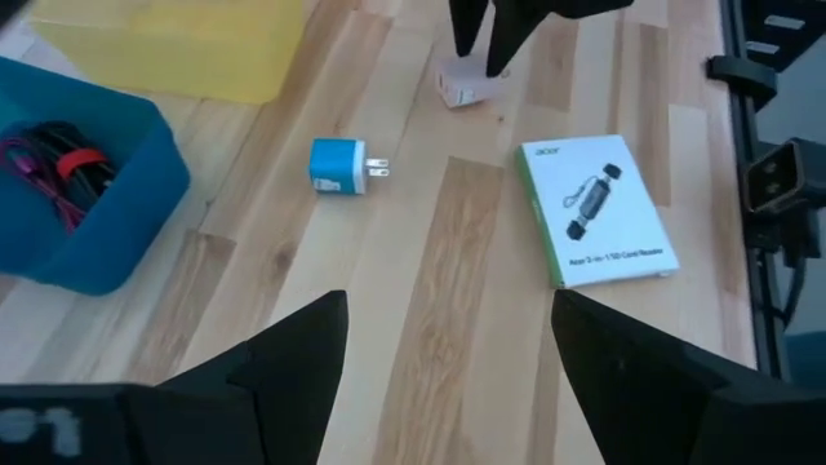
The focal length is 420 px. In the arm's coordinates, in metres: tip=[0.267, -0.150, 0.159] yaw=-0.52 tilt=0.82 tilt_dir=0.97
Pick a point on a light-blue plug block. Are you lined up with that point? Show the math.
Light-blue plug block: pixel (338, 168)
Spot straight below the gripper: (409, 391)
Gap right in the picture ≈ -0.053 m
Gap up in the picture ≈ 0.143 m
Picture right, in the arm's axes = (cos(yaw), sin(yaw)) = (cos(-0.52), sin(-0.52)) = (0.868, -0.497)
Picture up, in the arm's axes = (-sin(yaw), cos(yaw)) = (0.497, 0.868)
Move = gap right × picture right + gap up × picture up = -0.053 × (0.868, -0.497) + 0.143 × (0.497, 0.868) = (0.025, 0.150) m
New position = tip + move = (0.267, -0.150) + (0.025, 0.150) = (0.292, 0.000) m
Distance to move = √(0.025² + 0.150²) = 0.152 m
Lined up (within 0.02 m)? 0.152 ≥ 0.02, so no
